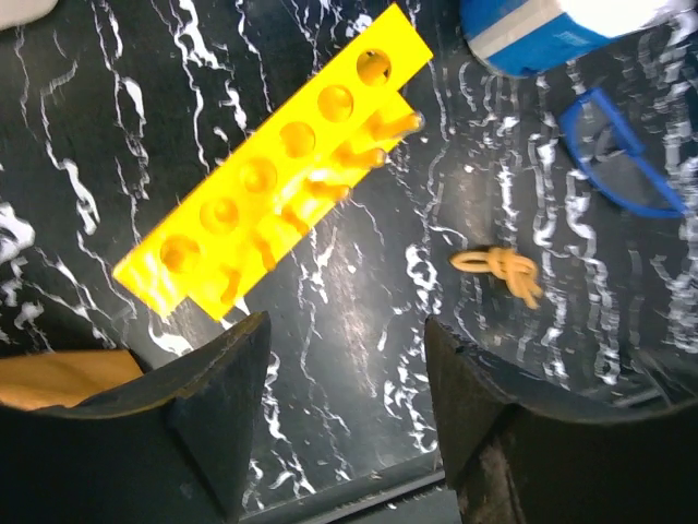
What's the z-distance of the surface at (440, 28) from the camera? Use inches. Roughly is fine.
It's roughly 14 in from the lens.
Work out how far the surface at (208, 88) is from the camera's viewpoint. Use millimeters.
Roughly 318 mm from the viewpoint.
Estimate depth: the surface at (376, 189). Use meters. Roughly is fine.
Close to 0.36 m.
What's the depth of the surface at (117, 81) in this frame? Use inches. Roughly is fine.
Approximately 12 in.
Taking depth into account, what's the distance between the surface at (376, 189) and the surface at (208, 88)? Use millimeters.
152 mm
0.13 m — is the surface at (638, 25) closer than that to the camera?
No
